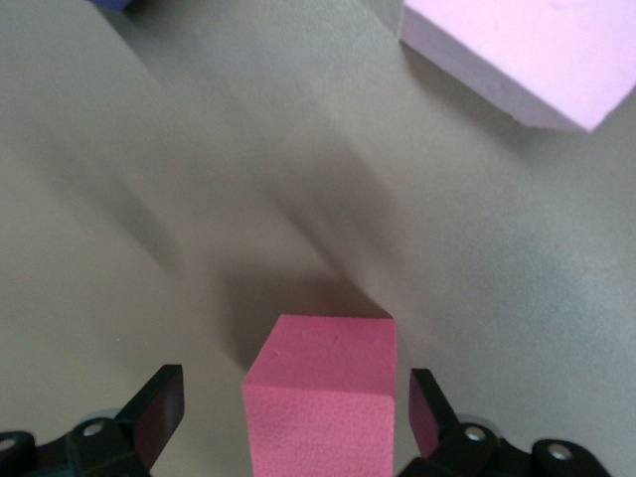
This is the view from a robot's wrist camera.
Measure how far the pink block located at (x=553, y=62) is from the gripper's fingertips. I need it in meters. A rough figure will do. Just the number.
0.15

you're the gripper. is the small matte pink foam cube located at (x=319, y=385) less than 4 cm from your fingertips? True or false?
True.

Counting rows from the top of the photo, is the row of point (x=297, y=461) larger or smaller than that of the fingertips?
Larger.

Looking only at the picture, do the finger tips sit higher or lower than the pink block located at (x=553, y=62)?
Lower.

